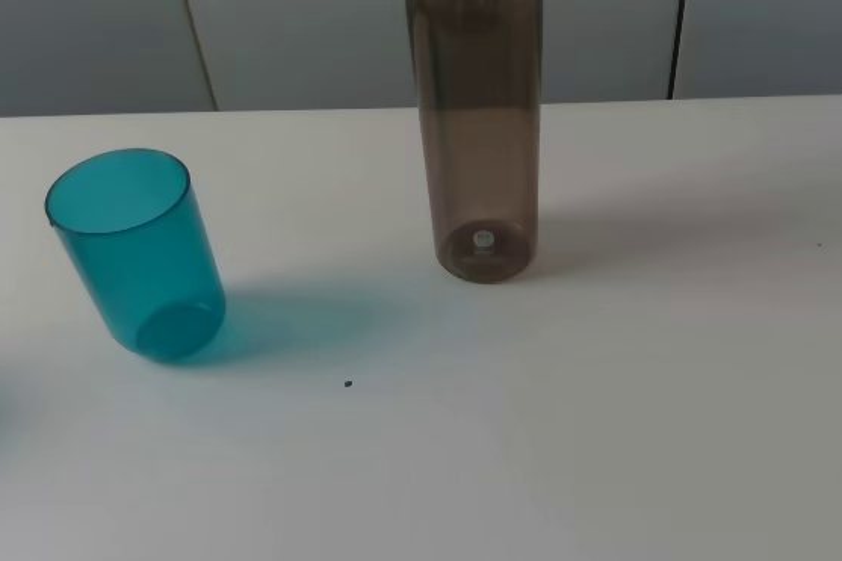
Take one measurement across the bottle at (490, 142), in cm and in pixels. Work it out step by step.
Physical size ≈ 5.8 cm
Endpoints: (422, 142), (538, 142)
Size in the image = 538 - 422 = 116 px
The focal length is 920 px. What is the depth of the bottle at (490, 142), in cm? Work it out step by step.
Distance from the camera = focal length * physical size / size in the image = 920 * 5.8 / 116 = 46.0 cm
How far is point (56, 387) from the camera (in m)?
0.477
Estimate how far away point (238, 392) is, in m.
0.472
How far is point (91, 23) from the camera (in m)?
0.763
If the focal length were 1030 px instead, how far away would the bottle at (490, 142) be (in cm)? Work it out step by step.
Distance from the camera = focal length * physical size / size in the image = 1030 * 5.8 / 116 = 51.5 cm
